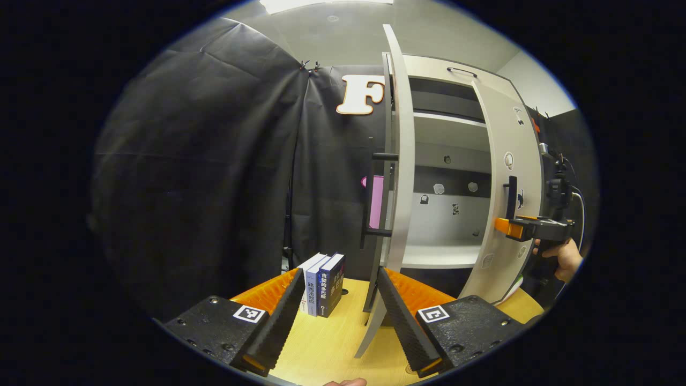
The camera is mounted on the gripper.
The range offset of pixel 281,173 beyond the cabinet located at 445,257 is 281 mm.
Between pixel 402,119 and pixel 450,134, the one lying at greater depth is pixel 450,134.
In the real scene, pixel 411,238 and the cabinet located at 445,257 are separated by 217 mm, point to point.
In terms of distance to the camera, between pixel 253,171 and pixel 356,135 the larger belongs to pixel 356,135.
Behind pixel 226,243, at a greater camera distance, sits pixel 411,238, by 136 mm.
